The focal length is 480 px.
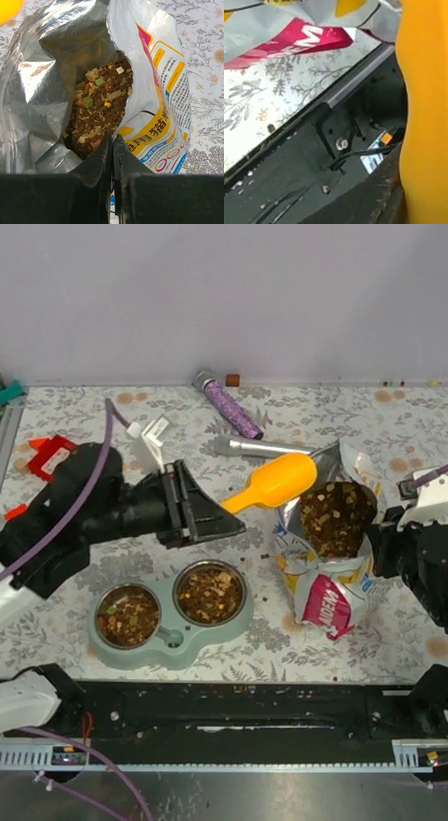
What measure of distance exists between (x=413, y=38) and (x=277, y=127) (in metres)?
0.430

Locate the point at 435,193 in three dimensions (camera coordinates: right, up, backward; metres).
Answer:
(0.021, -0.017, -0.100)

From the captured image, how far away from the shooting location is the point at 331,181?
57.9cm

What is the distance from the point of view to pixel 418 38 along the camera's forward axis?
0.108 metres

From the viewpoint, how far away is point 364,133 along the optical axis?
2.002 feet

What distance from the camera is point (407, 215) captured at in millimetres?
102

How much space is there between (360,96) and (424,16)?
50.0 cm

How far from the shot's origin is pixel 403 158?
4.15 inches

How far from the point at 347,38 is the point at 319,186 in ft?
0.742

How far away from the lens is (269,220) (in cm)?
52.1

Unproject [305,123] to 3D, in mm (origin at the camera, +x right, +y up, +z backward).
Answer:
(-30, -12, -555)

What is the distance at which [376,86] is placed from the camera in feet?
1.998

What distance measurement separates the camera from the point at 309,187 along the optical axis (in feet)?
1.823

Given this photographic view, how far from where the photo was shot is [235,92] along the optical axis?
49.9 centimetres

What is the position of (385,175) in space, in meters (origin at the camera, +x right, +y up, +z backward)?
(0.012, -0.014, -0.112)
